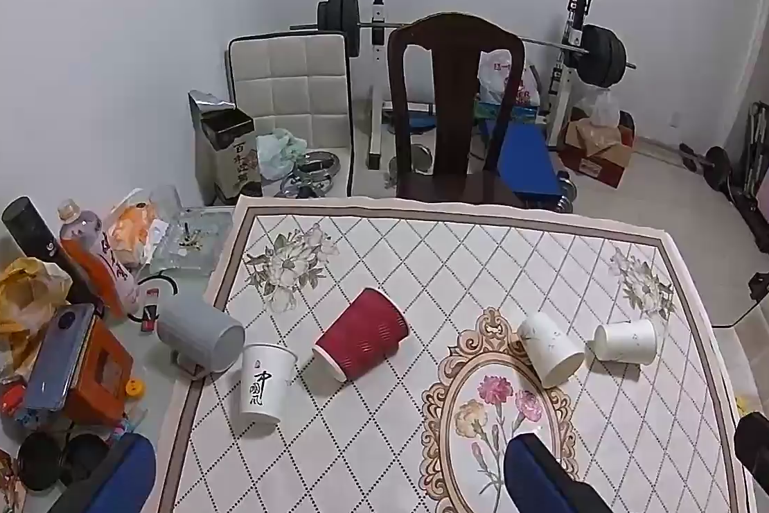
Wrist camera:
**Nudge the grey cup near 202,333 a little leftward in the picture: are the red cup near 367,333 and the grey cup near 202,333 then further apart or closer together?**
Further apart.

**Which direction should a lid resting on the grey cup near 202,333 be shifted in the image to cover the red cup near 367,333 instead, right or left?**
Right.

